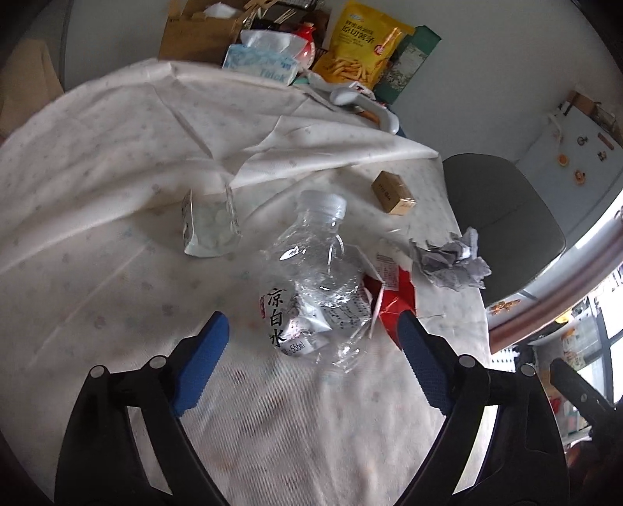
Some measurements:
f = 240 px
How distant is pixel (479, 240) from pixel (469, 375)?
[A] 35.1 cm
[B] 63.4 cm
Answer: B
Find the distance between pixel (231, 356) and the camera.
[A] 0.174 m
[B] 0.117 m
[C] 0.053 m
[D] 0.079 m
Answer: B
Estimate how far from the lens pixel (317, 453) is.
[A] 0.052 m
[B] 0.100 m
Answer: B
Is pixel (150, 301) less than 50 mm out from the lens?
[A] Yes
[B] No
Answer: B
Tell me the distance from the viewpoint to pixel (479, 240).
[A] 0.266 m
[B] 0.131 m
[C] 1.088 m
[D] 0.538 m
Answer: D
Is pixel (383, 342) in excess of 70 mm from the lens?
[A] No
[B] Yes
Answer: B
